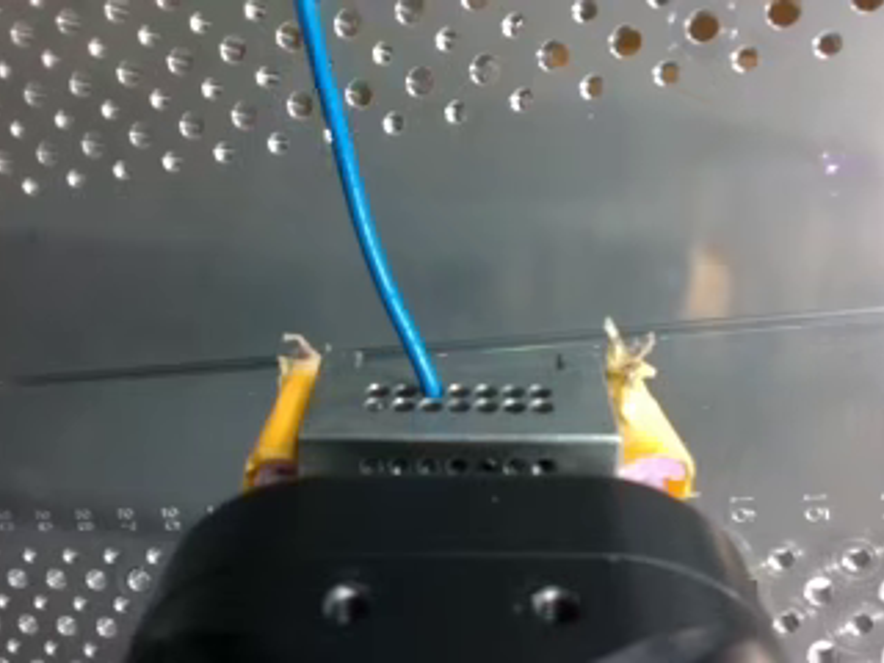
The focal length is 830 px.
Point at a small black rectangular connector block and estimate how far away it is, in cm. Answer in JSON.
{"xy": [517, 421], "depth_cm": 10.9}
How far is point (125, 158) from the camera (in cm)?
29.0
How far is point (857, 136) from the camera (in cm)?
23.2
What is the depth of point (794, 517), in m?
0.260
